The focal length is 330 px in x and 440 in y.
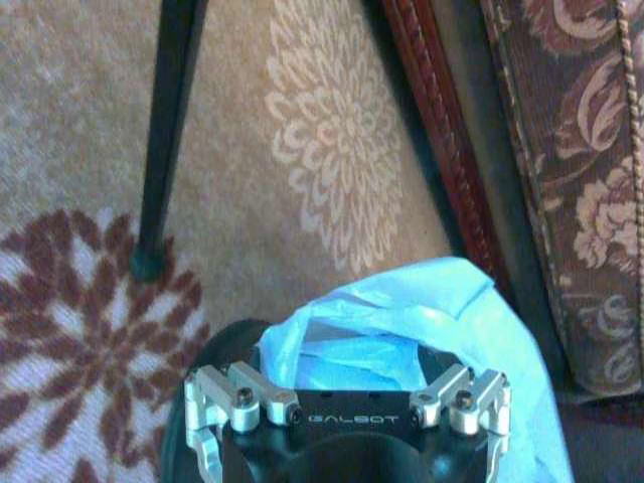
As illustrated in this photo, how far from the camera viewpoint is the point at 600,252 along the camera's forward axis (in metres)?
0.712

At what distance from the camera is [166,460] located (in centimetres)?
32.8

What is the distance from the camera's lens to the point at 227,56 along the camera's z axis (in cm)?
44.5

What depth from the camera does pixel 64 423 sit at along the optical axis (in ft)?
0.908

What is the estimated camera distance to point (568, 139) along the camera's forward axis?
23.72 inches

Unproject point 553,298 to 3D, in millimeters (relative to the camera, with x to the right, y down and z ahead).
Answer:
(572, 99, 818)

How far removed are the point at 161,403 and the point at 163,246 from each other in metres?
0.124

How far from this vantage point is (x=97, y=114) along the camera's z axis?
1.050 feet

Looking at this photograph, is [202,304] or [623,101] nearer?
[202,304]

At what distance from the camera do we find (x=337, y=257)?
0.592 m

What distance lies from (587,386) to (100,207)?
1.232 m

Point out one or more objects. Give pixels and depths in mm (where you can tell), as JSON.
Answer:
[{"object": "bag", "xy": [403, 322]}, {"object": "bin", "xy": [235, 350]}, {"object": "tripod leg", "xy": [166, 132], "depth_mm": 201}]

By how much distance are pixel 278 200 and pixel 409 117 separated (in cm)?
51.8

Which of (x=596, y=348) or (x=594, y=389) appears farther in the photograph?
(x=594, y=389)

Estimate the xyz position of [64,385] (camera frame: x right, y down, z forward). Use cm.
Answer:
(-22.6, 9.1, 27.9)

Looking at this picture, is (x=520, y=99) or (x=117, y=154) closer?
(x=117, y=154)

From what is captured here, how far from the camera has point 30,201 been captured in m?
0.275

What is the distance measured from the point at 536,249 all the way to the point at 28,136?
91.7 cm
